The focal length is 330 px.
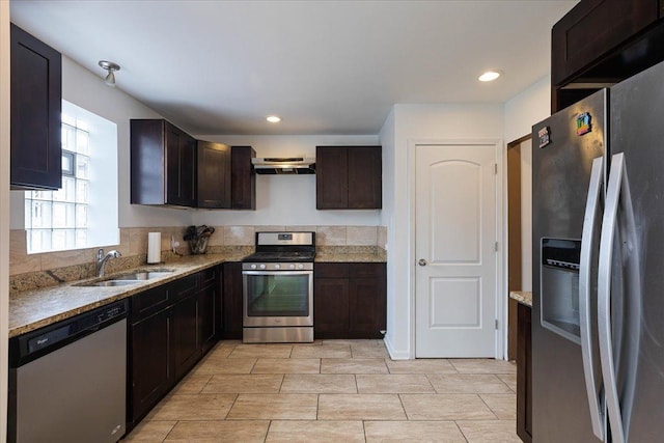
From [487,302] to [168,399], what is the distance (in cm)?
294

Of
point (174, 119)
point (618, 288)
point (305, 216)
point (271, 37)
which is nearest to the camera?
point (618, 288)

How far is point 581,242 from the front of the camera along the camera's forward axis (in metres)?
1.19

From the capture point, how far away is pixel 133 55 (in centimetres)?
227

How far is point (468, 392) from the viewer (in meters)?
2.64

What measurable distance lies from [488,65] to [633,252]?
194cm

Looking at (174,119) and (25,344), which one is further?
(174,119)

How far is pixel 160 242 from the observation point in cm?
337

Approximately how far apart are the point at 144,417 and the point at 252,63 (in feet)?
8.53

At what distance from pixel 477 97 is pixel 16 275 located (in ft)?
12.1

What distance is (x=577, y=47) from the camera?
4.99 ft

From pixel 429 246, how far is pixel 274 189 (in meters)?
2.22

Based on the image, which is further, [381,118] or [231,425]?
[381,118]

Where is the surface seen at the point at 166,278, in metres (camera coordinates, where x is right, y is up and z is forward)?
(-1.24, -0.43, 2.48)

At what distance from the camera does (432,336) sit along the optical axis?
130 inches

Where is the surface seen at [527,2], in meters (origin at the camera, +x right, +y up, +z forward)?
(1.02, 1.14, 1.74)

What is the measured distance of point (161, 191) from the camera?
307 cm

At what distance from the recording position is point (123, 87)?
9.32 feet

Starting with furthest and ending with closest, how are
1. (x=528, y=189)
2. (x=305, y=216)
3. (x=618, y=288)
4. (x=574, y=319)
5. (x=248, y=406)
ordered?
(x=305, y=216), (x=528, y=189), (x=248, y=406), (x=574, y=319), (x=618, y=288)

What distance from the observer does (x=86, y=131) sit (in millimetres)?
2783

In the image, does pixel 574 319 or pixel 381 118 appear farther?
pixel 381 118

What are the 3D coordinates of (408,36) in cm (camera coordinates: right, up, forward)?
(47, 114, 205)

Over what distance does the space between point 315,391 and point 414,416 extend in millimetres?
781
